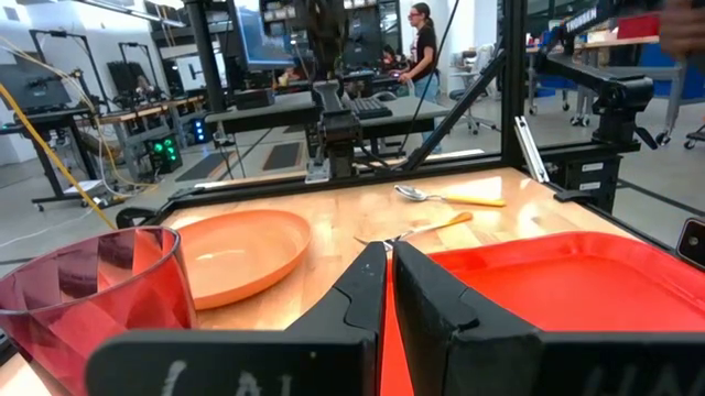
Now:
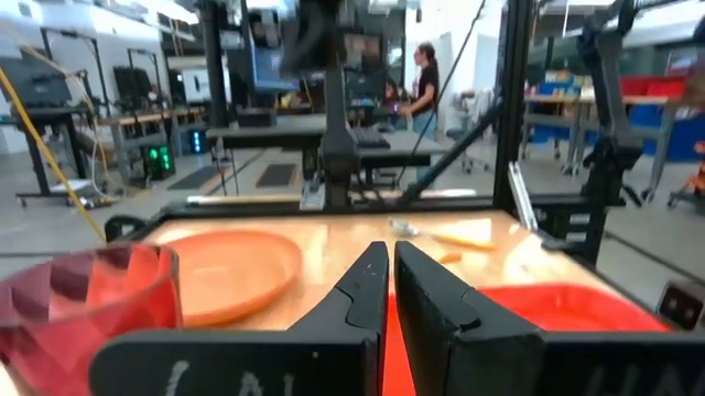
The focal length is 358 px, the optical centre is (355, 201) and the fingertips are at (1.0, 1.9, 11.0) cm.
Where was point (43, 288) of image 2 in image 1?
[52, 277]
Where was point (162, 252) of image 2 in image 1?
[163, 232]
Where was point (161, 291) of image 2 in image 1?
[168, 273]
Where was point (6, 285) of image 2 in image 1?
[13, 276]
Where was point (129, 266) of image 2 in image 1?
[134, 251]
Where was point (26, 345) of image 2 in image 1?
[44, 337]
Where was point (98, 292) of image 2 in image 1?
[107, 277]
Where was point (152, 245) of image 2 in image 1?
[153, 226]
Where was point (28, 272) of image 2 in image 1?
[36, 262]
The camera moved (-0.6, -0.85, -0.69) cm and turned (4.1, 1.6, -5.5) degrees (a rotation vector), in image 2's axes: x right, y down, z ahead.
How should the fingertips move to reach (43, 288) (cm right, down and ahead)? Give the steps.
Match in image 1: (52, 277)
Lens distortion: small
With the camera's turn undone = (52, 277) rotated by (-4.1, -1.6, 5.5) degrees = (22, 275)
Shift in x = 22 − 43 = -21 px
Pixels from centre = 22 − 355 = -333 px
Depth = (focal length × move right − pixels from centre × move ahead) / shift = (358 × (-0.6) − (-333) × (-0.69)) / (-21) = (-214.8 − 229.77) / (-21) = -444.57 / (-21) = 21.2 cm
Right of the camera ≈ -18.8 cm
Down from the camera ≈ 5.2 cm
From the fingertips = (right, down, depth) − fingertips = (-18.8, 5.2, 21.2) − (1.0, 1.9, 11.0) = (-19.8, 3.3, 10.2) cm
Would the fingertips close on that exact spot? no
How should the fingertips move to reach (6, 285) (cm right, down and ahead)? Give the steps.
Match in image 1: (13, 276)
Lens distortion: small
With the camera's turn undone = (13, 276) rotated by (-4.1, -1.6, 5.5) degrees = (-19, 270)
Shift in x = -19 − 6 = -25 px
Pixels from centre = -19 − 355 = -374 px
Depth = (focal length × move right − pixels from centre × move ahead) / shift = (358 × (-0.6) − (-374) × (-0.69)) / (-25) = (-214.8 − 258.06) / (-25) = -472.86 / (-25) = 18.9 cm
Right of the camera ≈ -18.7 cm
Down from the camera ≈ 4.5 cm
From the fingertips = (right, down, depth) − fingertips = (-18.7, 4.5, 18.9) − (1.0, 1.9, 11.0) = (-19.7, 2.6, 7.9) cm
Would the fingertips close on that exact spot? no
